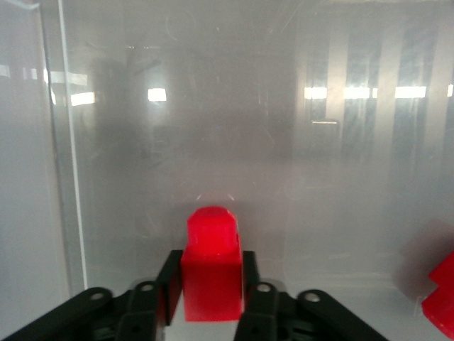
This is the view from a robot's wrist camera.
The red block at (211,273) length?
I make the red block at (211,273) about 6.1 centimeters.
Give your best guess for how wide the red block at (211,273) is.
3.2 centimeters, roughly.
